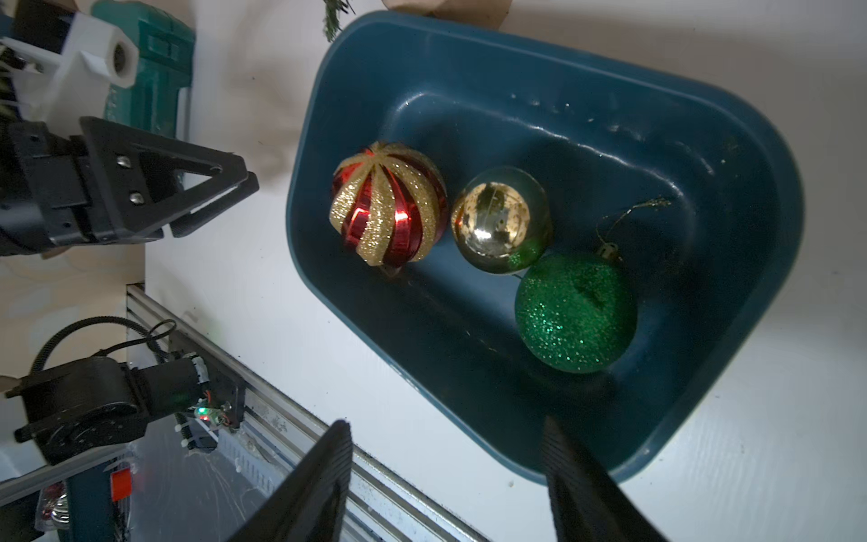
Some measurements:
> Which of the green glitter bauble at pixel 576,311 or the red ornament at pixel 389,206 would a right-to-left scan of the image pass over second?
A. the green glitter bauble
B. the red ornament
B.
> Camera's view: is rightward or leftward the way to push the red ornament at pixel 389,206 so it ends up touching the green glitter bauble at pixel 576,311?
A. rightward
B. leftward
A.
